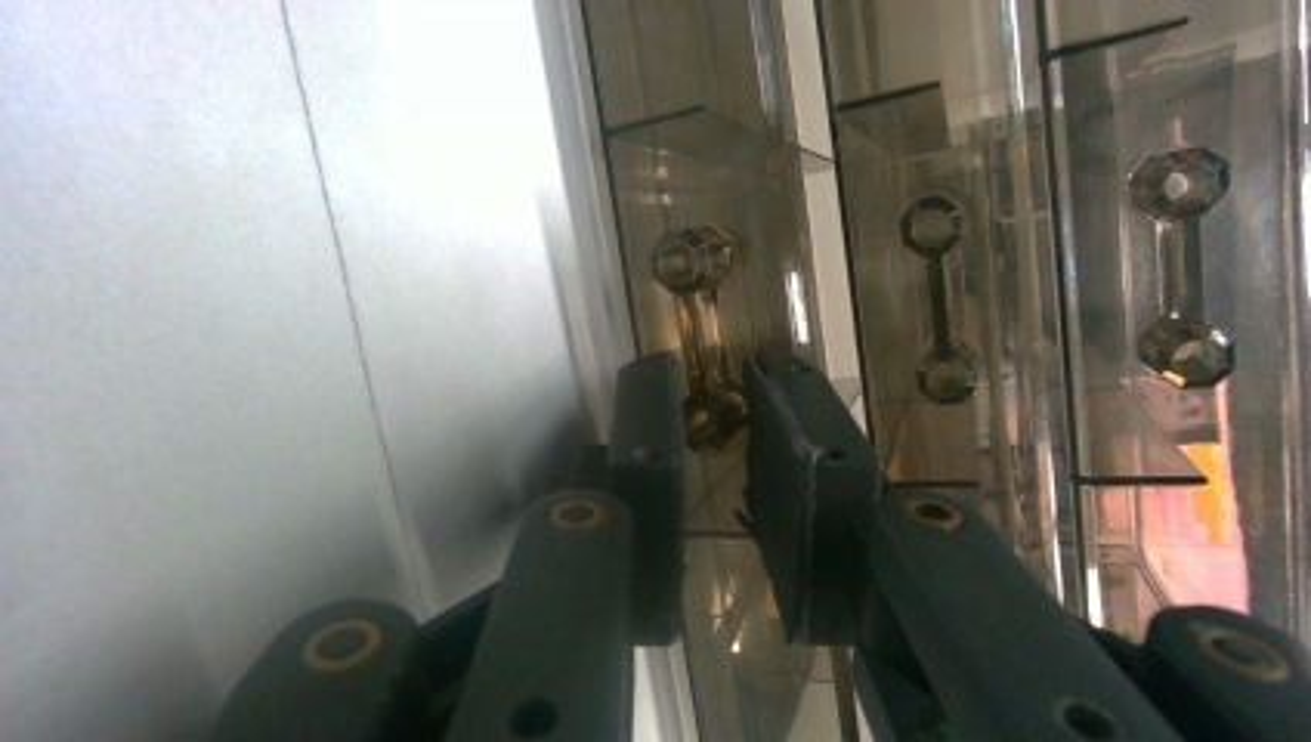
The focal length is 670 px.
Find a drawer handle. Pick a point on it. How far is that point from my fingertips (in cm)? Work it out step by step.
Where the fingertips would meet: at (707, 409), depth ≈ 11.2 cm
Drawer handle: at (697, 335), depth ≈ 9.7 cm
Forward = object depth − fingertip depth = 9.7 − 11.2 = -1.5 cm
Right of the fingertips ≈ -0.3 cm
Down from the fingertips ≈ -1.1 cm
Distance = √(forward² + right² + down²) = √((-1.5)² + (-0.3)² + (-1.1)²) = 1.9 cm
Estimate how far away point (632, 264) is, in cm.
9.8
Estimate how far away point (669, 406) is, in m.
0.083
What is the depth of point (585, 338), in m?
0.094
